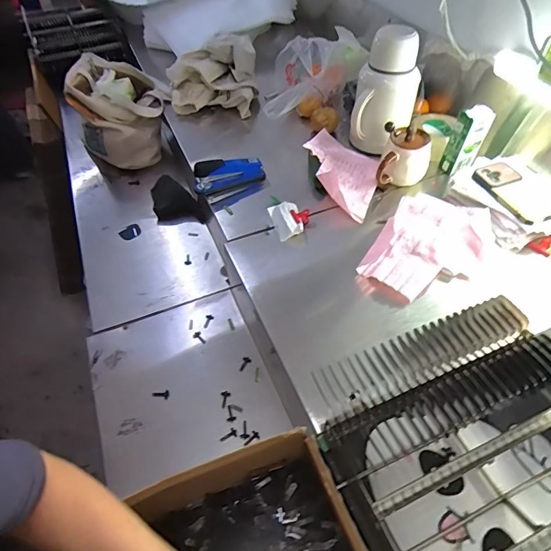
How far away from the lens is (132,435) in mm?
653

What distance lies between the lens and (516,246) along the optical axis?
0.720 metres

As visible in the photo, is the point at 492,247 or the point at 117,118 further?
the point at 117,118

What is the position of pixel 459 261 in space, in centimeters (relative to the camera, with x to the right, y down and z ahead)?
(31.5, -2.4, 68.7)

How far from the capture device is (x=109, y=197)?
1.083 m

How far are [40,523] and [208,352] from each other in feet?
1.405

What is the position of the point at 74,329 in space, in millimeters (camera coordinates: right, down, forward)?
(-862, 230, 1716)

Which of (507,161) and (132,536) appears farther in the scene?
(507,161)

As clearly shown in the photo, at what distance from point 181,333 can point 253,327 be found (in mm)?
142

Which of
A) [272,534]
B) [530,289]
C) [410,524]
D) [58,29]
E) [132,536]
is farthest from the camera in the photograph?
[58,29]

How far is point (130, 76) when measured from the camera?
1.119 meters

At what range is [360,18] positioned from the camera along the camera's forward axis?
1238 millimetres

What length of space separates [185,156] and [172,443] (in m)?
0.767

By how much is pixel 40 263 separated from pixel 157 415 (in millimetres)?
1588

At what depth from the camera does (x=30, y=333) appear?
1697mm

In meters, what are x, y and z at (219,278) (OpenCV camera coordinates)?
(-0.122, 0.007, 0.880)

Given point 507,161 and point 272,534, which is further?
point 507,161

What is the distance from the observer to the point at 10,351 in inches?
64.71

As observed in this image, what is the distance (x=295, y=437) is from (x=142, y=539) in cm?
21.7

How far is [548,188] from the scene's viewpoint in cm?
73.3

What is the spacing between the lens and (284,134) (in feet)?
3.476

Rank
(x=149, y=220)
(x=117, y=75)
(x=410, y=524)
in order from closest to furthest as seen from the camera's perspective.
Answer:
1. (x=410, y=524)
2. (x=149, y=220)
3. (x=117, y=75)

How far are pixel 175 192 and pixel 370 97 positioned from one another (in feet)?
1.653
